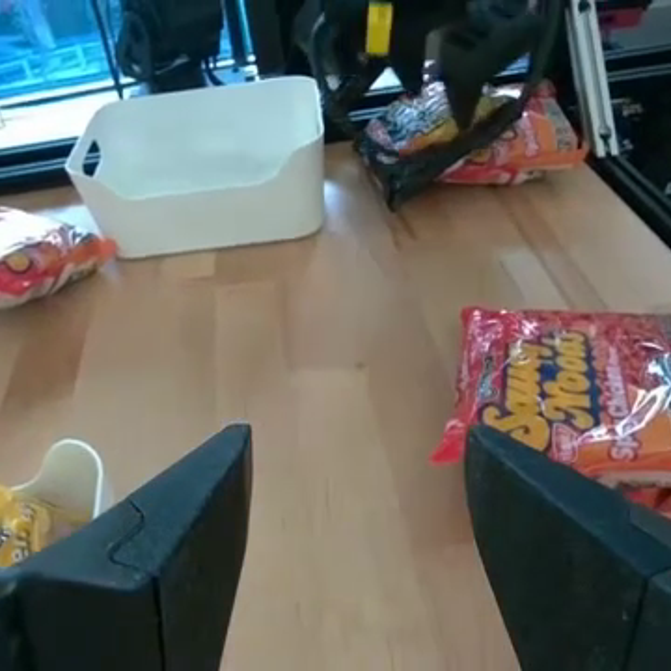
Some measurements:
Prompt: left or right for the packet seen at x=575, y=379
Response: right

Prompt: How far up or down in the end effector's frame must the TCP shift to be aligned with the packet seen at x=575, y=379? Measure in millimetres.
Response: down: 61

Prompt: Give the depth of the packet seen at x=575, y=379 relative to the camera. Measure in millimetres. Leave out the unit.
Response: 292

